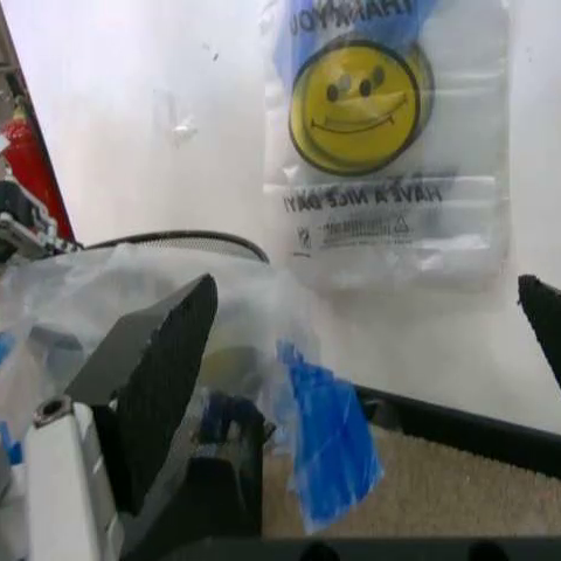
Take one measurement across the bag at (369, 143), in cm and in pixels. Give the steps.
Actual size ≈ 29.7 cm
Edges: (265, 143), (506, 143)
Size in pixels = 506 - 265 = 241 px
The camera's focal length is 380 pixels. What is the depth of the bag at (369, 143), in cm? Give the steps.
Distance from the camera = focal length * actual size / size in pixels = 380 * 29.7 / 241 = 46.8 cm
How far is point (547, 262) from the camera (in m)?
0.44
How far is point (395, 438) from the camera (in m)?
0.59
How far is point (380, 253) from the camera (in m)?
0.49
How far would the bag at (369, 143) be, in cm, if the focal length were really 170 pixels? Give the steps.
Distance from the camera = focal length * actual size / size in pixels = 170 * 29.7 / 241 = 21.0 cm
